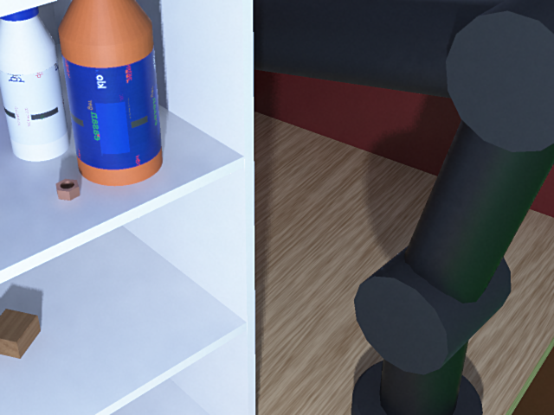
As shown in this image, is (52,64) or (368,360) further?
(368,360)

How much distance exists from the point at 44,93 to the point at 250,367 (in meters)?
0.34

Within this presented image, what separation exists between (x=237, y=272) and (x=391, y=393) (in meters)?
0.24

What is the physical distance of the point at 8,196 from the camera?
26.10 inches

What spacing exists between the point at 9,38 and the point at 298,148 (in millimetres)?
825

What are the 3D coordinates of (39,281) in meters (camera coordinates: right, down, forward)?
(-0.235, 0.073, 0.864)

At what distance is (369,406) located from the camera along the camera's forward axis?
94.3 centimetres

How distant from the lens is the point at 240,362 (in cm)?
86.1

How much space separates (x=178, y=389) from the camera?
994 millimetres

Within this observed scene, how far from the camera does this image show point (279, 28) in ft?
2.66

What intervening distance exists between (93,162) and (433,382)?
42.0 cm

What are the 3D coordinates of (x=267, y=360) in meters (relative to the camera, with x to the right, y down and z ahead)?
(-0.011, 0.183, 1.047)

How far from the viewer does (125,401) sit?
74.7cm

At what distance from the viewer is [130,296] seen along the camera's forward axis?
0.85m

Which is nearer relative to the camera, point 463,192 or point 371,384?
point 463,192

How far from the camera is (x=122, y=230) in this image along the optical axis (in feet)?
3.06

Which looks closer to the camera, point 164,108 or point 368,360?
point 164,108
